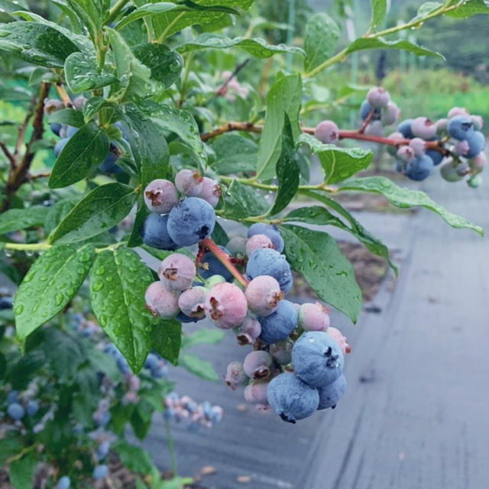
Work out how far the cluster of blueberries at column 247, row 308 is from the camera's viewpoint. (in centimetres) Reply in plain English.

The camera sees the cluster of blueberries at column 247, row 308 at a depth of 24.1 cm.

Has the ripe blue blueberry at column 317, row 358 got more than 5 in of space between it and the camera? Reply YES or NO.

YES

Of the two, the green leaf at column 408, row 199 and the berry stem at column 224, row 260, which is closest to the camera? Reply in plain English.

In the depth comparison of the green leaf at column 408, row 199 and the berry stem at column 224, row 260, the closer one is the berry stem.

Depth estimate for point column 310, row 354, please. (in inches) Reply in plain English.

In this image, the depth of point column 310, row 354 is roughly 9.3 in.

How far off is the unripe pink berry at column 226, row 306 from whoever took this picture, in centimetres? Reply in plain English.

From the viewpoint of this photo, the unripe pink berry at column 226, row 306 is 23.8 cm away.

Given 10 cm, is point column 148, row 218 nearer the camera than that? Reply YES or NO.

NO

